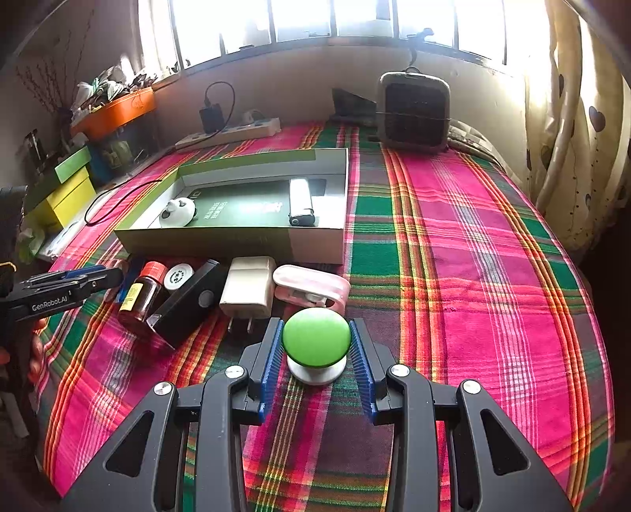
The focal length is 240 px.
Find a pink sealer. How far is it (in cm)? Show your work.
Location: (312, 290)
Edges: (274, 281), (348, 297)
Size in pixels = √((348 - 274)² + (297 - 281)²) = 76 px
Physical size ≈ 4.6 cm
Depth = focal length · physical size / size in pixels = 240 · 4.6 / 76 = 14.5 cm
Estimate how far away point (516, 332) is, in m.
0.124
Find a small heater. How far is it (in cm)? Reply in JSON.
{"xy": [414, 112], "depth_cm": 29.2}
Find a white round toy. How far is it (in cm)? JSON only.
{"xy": [178, 212], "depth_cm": 23.0}
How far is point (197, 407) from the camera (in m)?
0.061
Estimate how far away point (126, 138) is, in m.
0.440
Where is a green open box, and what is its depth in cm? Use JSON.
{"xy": [237, 240], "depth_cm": 18.0}
